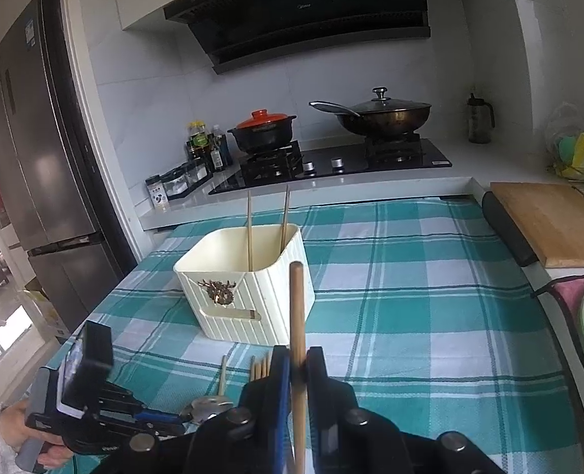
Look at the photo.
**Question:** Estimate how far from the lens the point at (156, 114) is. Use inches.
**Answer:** 43.9 inches

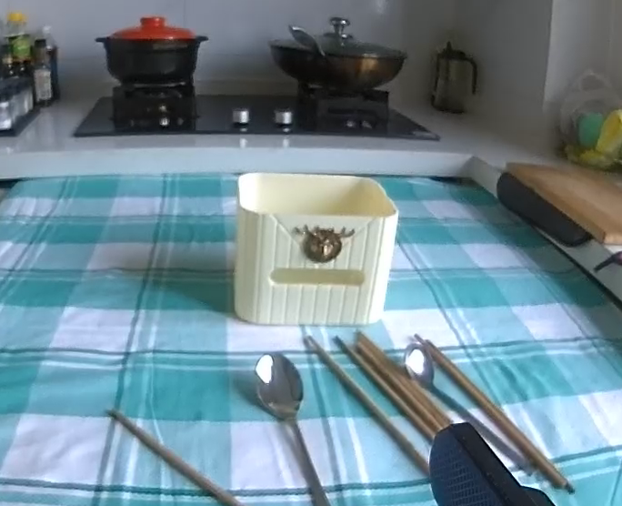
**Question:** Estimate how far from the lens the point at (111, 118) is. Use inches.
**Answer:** 45.1 inches

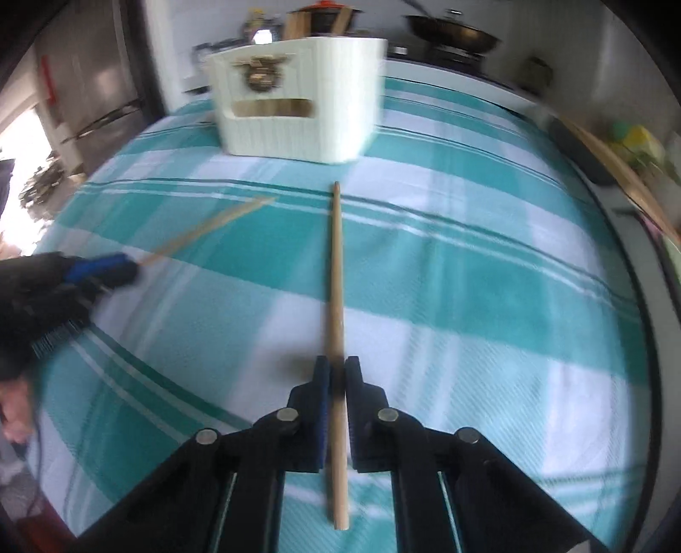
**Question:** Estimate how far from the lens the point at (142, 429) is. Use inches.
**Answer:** 4.1 inches

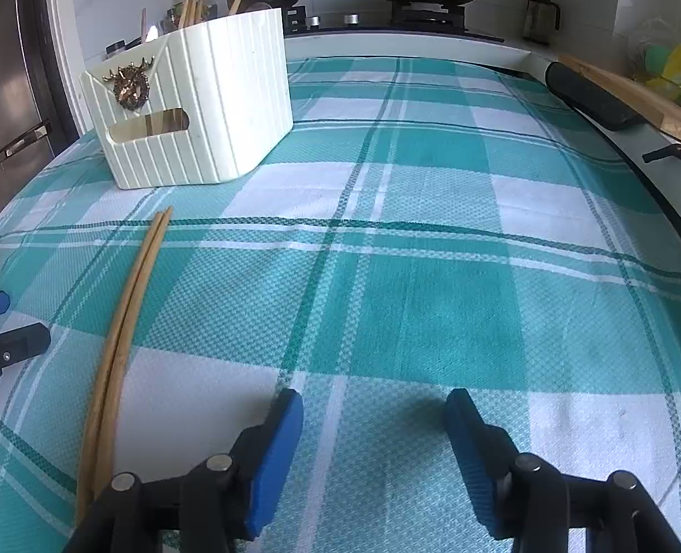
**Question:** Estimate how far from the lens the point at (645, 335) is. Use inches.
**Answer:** 4.9 inches

